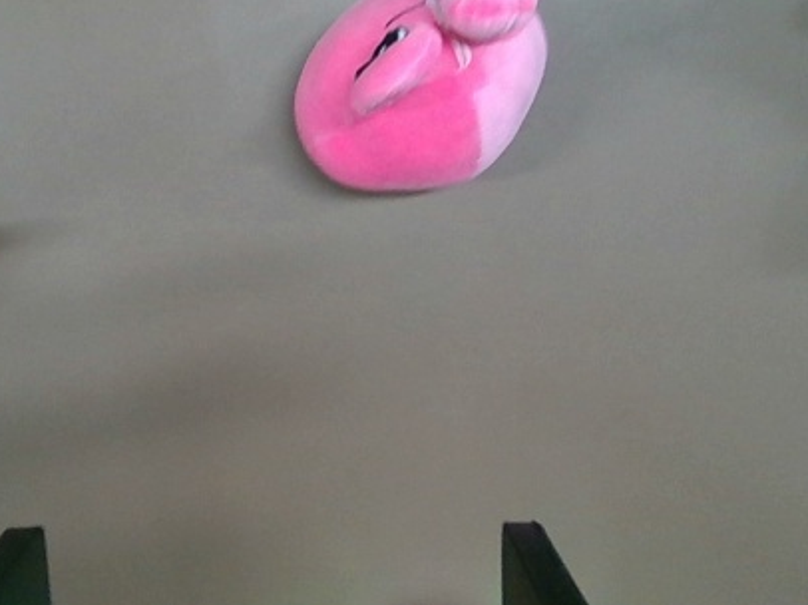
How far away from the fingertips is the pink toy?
Distance from the fingertips to the pink toy: 14.9 inches.

